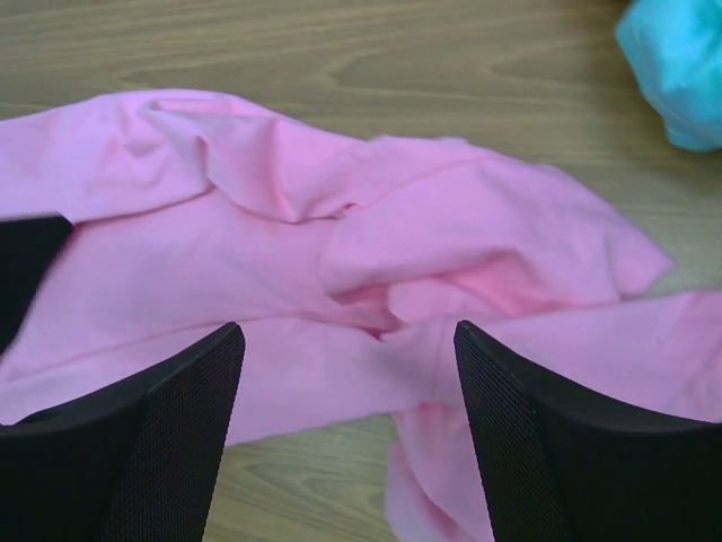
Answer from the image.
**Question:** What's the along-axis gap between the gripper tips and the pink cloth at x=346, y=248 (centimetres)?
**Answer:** 8.7 centimeters

